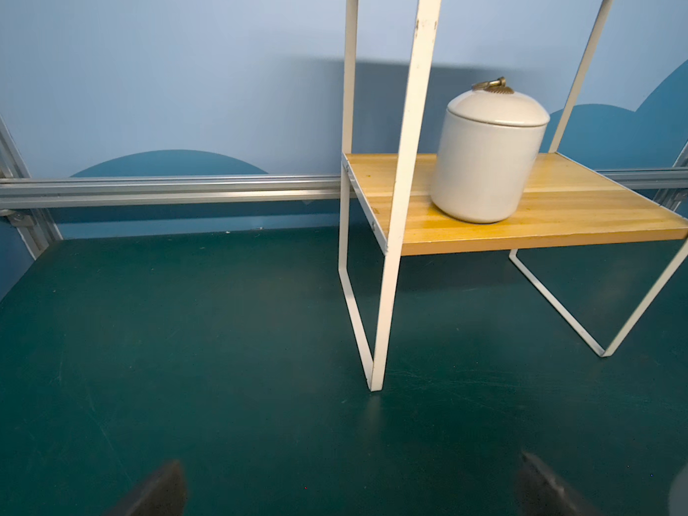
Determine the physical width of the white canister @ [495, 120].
Width-wise, the white canister @ [495, 120] comes in at 7.0 centimetres.
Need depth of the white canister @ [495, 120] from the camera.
Looking through the camera, the white canister @ [495, 120] is about 22.7 centimetres away.
